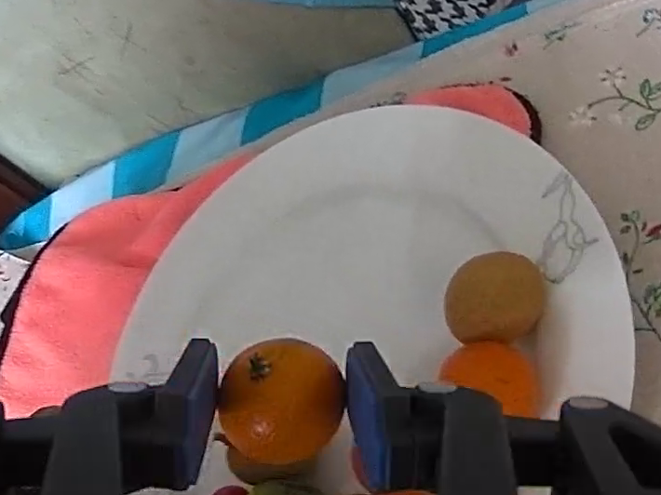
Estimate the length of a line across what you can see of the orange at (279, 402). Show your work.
Real size ≈ 2.6 cm
Edges: (273, 465), (287, 339)
Size in pixels = √((287 - 273)² + (465 - 339)²) = 127 px
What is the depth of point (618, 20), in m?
0.248
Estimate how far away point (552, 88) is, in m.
0.253
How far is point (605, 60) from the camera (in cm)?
24.3
